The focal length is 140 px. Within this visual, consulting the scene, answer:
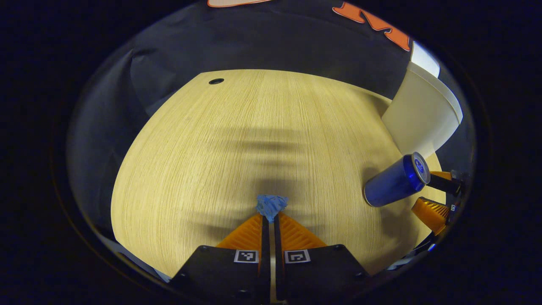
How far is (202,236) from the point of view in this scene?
0.129m

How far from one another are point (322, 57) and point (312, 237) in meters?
0.513

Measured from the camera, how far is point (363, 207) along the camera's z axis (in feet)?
0.548

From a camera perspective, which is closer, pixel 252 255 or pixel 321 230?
pixel 252 255

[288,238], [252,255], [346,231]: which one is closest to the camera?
[252,255]

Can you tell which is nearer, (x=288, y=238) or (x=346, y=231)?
(x=288, y=238)

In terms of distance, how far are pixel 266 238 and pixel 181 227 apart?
13.7cm

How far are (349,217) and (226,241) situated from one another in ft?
0.576

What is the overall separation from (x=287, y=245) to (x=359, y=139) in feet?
0.876

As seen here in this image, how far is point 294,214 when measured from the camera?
159mm

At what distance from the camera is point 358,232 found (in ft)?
0.475

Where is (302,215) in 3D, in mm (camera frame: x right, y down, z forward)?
(42, 90, 159)

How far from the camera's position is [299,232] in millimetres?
92

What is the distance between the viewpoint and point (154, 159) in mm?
185

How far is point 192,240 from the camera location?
0.122 meters

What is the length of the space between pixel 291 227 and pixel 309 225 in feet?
0.234

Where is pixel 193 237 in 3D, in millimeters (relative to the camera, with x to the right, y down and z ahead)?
(-100, 122, 124)

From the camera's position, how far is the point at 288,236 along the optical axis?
0.087m

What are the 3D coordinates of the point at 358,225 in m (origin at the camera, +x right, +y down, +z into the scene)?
(0.135, 0.123, 0.151)

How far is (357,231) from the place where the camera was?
14.5cm

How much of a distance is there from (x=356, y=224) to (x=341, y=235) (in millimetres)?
32

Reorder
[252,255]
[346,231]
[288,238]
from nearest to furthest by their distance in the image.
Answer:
[252,255] < [288,238] < [346,231]
